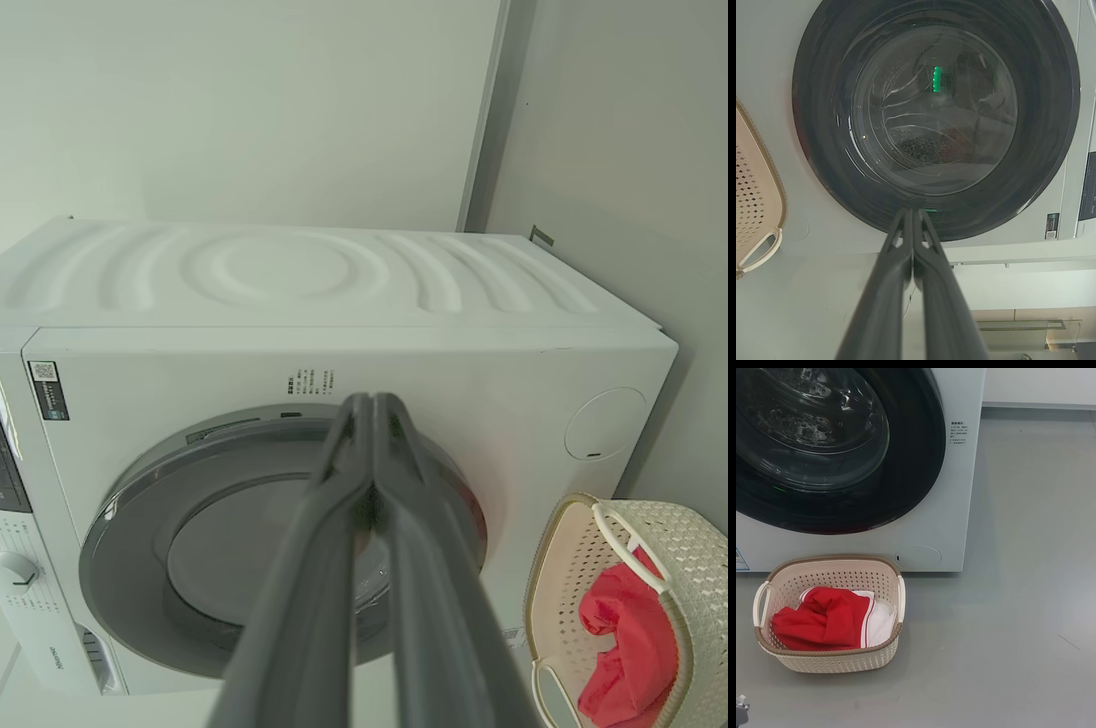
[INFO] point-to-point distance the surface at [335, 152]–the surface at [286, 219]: 15cm
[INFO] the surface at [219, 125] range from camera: 89cm
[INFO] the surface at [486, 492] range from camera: 55cm
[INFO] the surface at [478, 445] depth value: 52cm
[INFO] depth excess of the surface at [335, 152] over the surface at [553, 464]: 40cm
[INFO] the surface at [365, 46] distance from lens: 88cm
